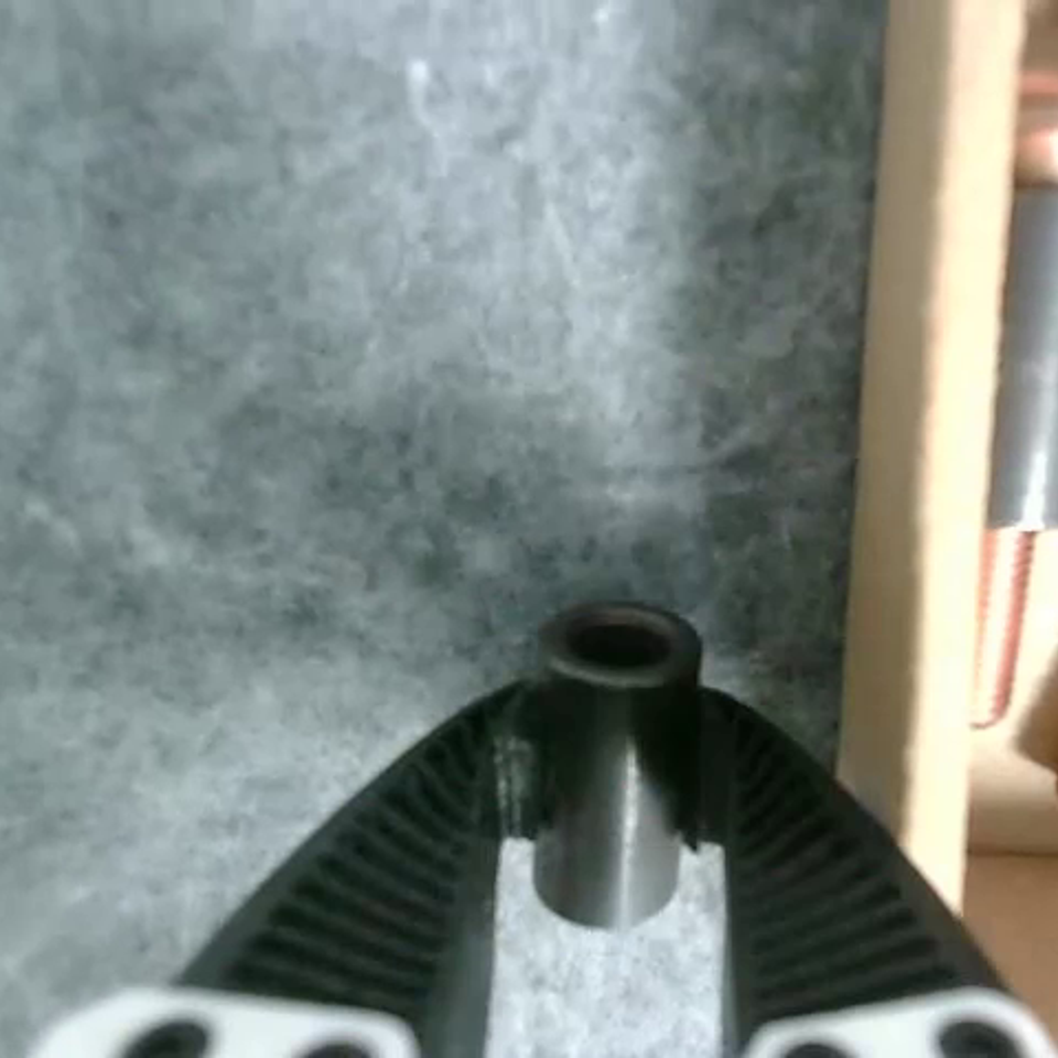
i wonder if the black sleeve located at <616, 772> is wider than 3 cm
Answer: no
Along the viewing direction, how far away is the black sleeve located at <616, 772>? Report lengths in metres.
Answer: 0.108
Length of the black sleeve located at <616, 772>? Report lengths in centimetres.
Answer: 3.8
